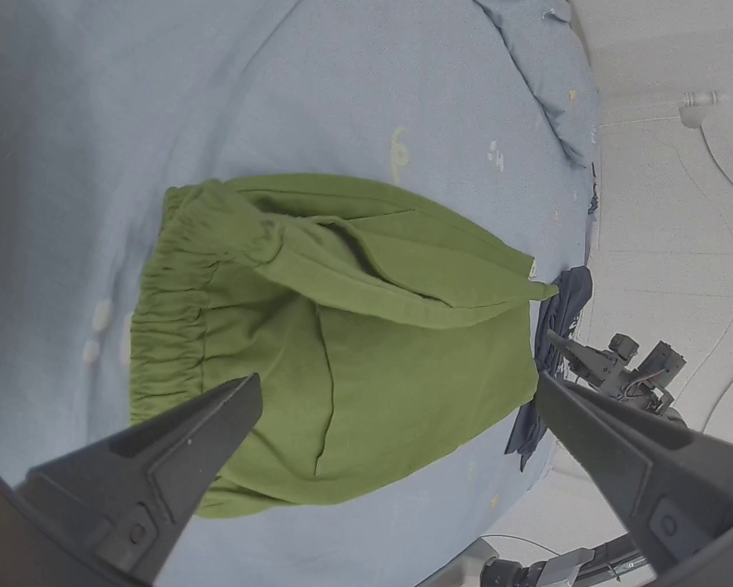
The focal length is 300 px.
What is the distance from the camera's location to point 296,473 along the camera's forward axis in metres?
0.193

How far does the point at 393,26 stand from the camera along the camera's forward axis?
0.207 m

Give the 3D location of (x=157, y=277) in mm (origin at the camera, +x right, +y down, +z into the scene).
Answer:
(-94, -4, 122)

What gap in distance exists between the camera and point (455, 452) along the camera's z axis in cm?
38.6

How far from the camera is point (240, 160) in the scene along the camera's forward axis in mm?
159

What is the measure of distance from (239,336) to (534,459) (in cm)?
85.6

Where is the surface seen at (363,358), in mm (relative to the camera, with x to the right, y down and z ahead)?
(-2, 46, 214)

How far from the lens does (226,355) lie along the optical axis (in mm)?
151

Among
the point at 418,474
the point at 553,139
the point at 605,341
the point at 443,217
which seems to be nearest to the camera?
the point at 443,217

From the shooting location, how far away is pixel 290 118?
172 millimetres

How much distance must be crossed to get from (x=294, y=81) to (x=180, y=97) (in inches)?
3.00

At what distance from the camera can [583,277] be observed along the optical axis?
2.027 feet

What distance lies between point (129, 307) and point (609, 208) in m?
1.223

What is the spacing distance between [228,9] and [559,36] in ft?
2.091

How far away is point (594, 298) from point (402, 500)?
35.13 inches

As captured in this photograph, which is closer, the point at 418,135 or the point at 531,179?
the point at 418,135

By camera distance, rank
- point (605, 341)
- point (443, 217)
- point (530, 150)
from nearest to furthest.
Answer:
point (443, 217), point (530, 150), point (605, 341)

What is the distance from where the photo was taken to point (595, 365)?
382mm

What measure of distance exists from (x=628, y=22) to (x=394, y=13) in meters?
1.606

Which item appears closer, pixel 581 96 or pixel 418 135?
pixel 418 135

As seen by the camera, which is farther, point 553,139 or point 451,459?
point 553,139

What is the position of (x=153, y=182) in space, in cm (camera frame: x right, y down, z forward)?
(-11.1, -5.2, 13.1)

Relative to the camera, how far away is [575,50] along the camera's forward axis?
17.55 inches
